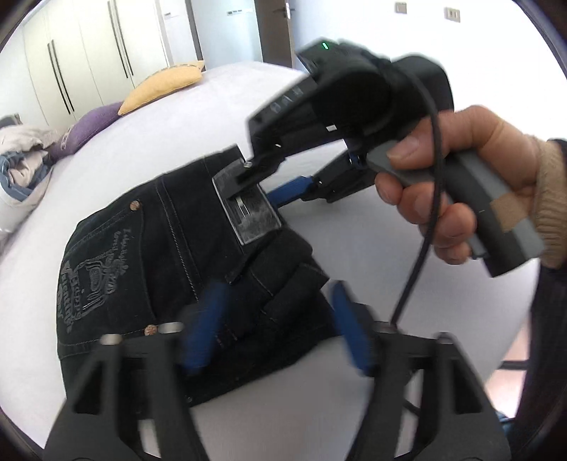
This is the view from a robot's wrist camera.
> Now determine: the white bed at (301, 418) or the surface at (189, 328), which is farther from the camera? Reply in plain English.
The white bed at (301, 418) is more distant.
> Depth to the surface at (400, 236), please. In millimeters, please. A rough figure will do. Reply in plain English.
Approximately 203 mm.
> Distance of the surface at (425, 341) from the lens (millimeters)? A rough figure will do. Reply in plain English.
The surface at (425, 341) sits about 65 mm away.
